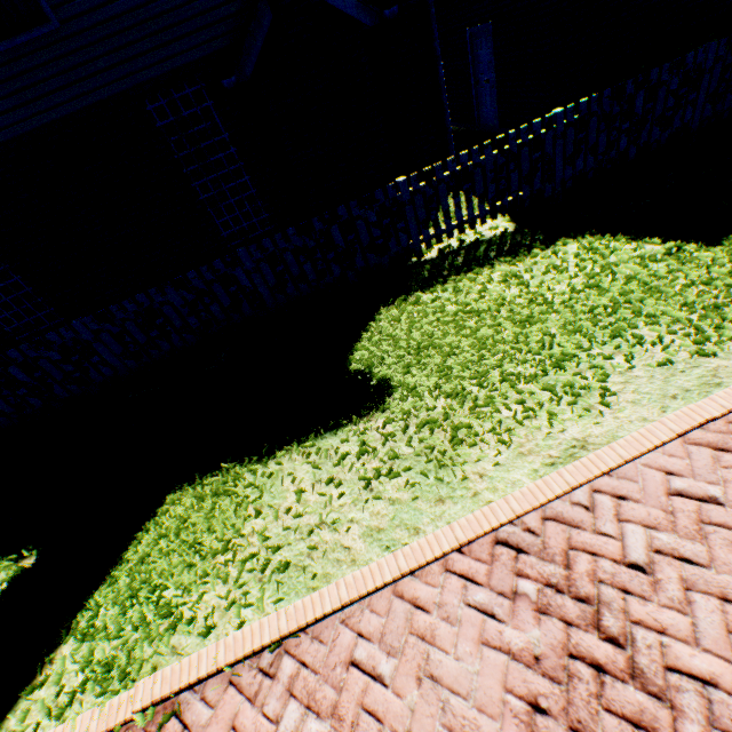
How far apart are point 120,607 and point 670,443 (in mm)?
4936

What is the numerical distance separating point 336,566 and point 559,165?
683cm

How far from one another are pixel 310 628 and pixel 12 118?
8.94m

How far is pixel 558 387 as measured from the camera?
3.71 m

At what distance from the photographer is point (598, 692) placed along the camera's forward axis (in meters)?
2.08

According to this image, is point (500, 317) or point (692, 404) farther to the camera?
point (500, 317)

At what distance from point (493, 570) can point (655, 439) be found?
1.73 meters

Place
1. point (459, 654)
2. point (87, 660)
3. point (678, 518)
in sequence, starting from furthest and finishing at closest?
point (87, 660), point (678, 518), point (459, 654)

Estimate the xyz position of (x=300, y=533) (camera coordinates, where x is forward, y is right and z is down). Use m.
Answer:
(3.36, -0.60, 1.54)

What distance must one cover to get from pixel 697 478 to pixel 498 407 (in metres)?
1.53

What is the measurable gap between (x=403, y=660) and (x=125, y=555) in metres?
2.91

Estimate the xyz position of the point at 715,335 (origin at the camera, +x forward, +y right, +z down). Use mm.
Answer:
(3631, 3466, -301)

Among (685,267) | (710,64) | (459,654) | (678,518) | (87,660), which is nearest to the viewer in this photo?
(459,654)

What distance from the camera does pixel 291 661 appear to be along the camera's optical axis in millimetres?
2637

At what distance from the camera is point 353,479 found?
3627mm

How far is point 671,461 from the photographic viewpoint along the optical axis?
2.90 meters

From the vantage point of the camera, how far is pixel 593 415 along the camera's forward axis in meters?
3.39

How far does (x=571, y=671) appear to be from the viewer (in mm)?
2178

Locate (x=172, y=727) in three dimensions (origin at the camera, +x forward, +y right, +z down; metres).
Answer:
(2.56, -1.35, 2.53)

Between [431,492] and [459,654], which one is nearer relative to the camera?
[459,654]

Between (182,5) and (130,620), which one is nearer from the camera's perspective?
(130,620)

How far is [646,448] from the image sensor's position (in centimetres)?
298

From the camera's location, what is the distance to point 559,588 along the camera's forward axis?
98.0 inches
